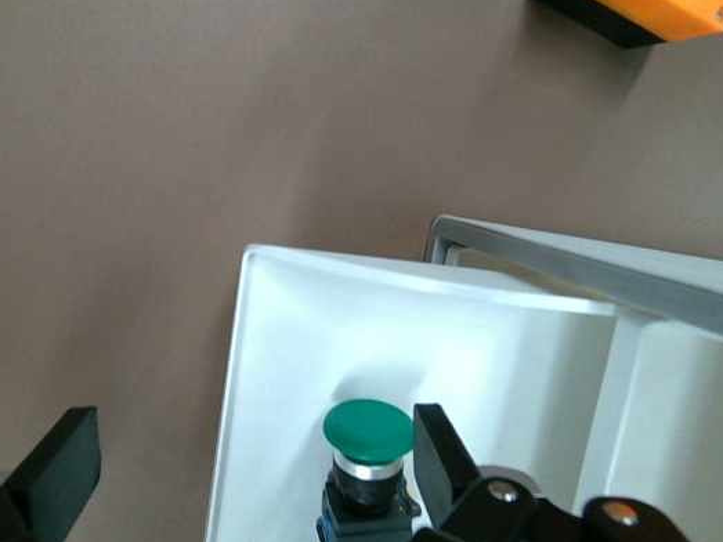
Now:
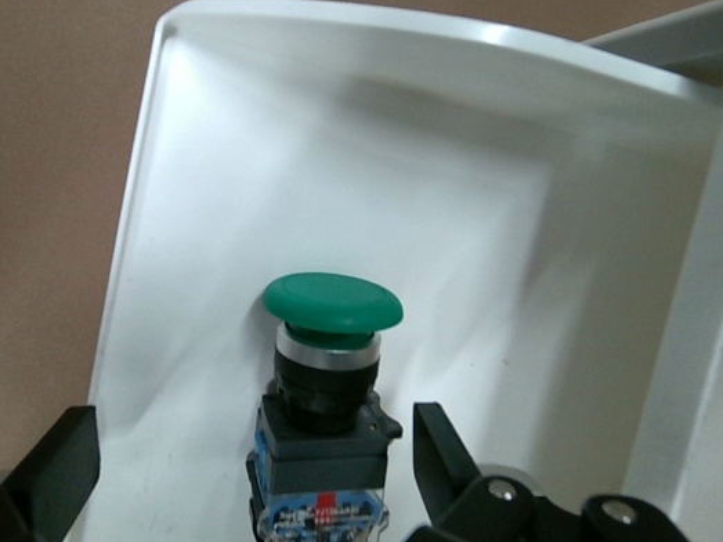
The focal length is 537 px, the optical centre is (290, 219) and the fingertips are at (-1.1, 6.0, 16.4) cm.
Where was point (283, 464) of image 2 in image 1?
[343, 538]
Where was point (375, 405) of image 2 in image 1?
[403, 491]
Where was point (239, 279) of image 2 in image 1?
[307, 407]
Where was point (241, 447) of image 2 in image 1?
[312, 514]
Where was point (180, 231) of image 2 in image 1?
[265, 380]
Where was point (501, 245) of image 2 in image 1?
[490, 366]
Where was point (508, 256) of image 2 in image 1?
[496, 374]
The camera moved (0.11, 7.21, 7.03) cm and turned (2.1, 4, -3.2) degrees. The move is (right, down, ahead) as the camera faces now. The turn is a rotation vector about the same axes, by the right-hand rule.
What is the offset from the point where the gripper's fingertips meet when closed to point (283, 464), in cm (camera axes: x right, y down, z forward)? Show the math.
Match in image 1: (343, 538)
Lens distortion: small
Without the rotation = (343, 538) rotated by (-2.1, -4, 3.2) degrees = (287, 566)
Parallax in y = 566 - 464 = 102 px
Pixels from centre = 566 - 219 = 347 px
Depth = (focal length × move down - pixels from centre × move ahead) / parallax = (537 × 7.21 - 347 × 7.03) / 102 = (3871.77 - 2439.41) / 102 = 1432.36 / 102 = 14.0 cm
Right of the camera = (x - centre x) × depth / focal length = (283 - 290) × 14.0 / 537 = -0.2 cm
Down from the camera = (y - centre y) × depth / focal length = (464 - 219) × 14.0 / 537 = 6.4 cm
From the fingertips = (right, down, depth) - fingertips = (-0.2, 6.4, 14.0) - (-1.1, 6.0, 16.4) = (0.9, 0.4, -2.4) cm
Between the fingers? yes
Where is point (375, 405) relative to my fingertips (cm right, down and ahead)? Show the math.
Match in image 1: (403, 491)
Lens distortion: small
Without the rotation = (403, 491) rotated by (-2.1, -4, 3.2) degrees = (350, 518)
Parallax in y = 518 - 405 = 113 px
Pixels from centre = 518 - 219 = 299 px
Depth = (focal length × move down - pixels from centre × move ahead) / parallax = (537 × 7.21 - 299 × 7.03) / 113 = (3871.77 - 2101.97) / 113 = 1769.8 / 113 = 15.7 cm
Right of the camera = (x - centre x) × depth / focal length = (375 - 290) × 15.7 / 537 = 2.5 cm
Down from the camera = (y - centre y) × depth / focal length = (405 - 219) × 15.7 / 537 = 5.4 cm
From the fingertips = (right, down, depth) - fingertips = (2.5, 5.4, 15.7) - (-1.1, 6.0, 16.4) = (3.6, -0.6, -0.7) cm
Between the fingers? maybe
